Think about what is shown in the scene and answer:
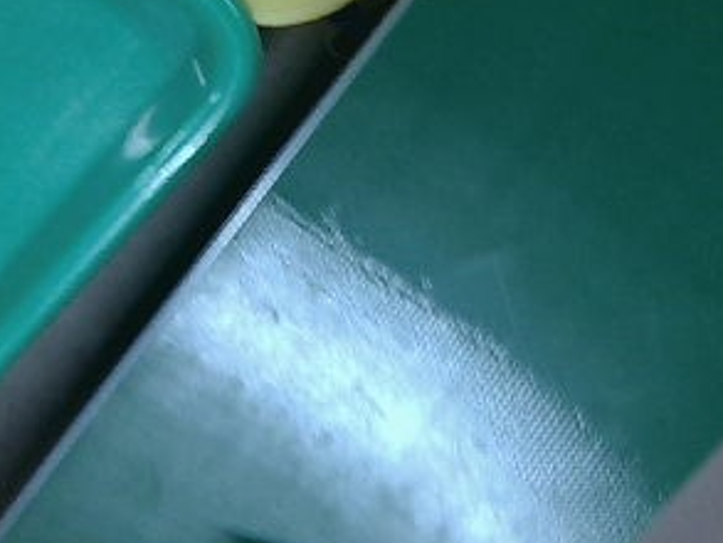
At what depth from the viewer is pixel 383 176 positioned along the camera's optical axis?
30.1cm

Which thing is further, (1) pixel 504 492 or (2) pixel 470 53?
(1) pixel 504 492

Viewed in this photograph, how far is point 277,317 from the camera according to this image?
12.49 inches

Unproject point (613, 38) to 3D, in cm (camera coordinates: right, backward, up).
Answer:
(6.4, -28.3, 5.9)

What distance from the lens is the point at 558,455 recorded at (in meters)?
0.328

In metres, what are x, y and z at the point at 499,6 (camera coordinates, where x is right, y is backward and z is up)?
(0.034, -0.282, 0.066)

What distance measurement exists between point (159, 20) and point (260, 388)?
0.375ft

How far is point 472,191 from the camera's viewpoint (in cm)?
30.1

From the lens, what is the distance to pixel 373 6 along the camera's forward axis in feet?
1.137

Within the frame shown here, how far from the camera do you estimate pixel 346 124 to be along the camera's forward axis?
296mm

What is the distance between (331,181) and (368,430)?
0.241 feet

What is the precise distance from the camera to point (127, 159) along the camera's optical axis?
35.5cm

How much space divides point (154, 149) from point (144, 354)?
61mm

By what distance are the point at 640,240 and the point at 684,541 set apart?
16.6cm

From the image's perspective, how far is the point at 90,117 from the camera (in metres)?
0.363

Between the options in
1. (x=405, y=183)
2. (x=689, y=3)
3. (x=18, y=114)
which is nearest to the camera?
(x=689, y=3)

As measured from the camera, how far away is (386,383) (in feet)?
1.060

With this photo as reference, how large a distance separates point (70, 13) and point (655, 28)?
0.576ft

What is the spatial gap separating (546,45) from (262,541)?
0.164 metres

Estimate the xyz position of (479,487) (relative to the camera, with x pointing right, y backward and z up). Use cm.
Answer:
(3.4, -33.3, -6.2)

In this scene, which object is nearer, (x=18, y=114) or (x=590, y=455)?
(x=590, y=455)

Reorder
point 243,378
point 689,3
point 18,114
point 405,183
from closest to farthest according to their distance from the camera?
point 689,3 < point 405,183 < point 243,378 < point 18,114
